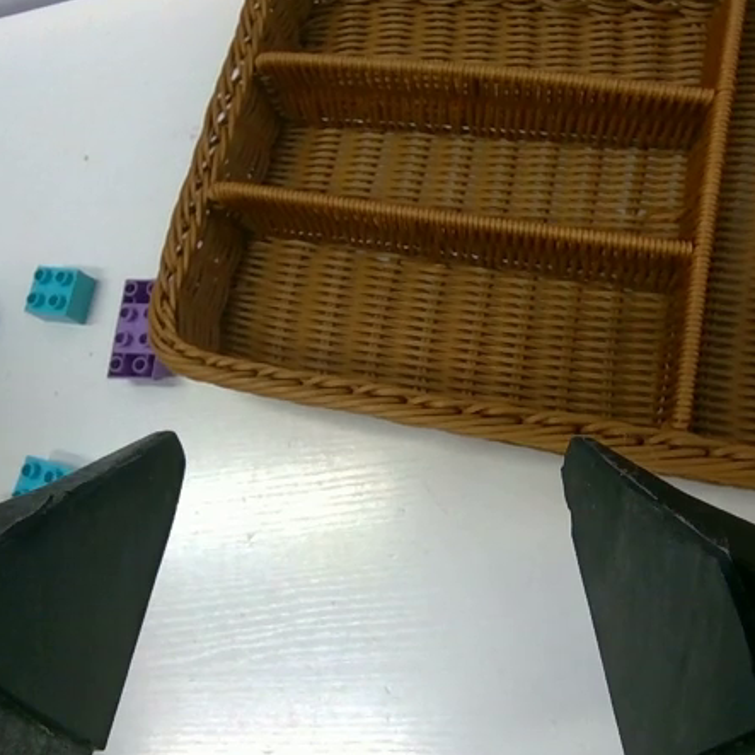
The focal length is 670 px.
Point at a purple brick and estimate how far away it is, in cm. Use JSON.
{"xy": [132, 355], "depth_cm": 39.5}
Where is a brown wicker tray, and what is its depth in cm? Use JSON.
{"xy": [445, 224], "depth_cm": 33.9}
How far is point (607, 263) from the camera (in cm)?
34.0
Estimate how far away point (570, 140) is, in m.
0.388
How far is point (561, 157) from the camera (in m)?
0.390
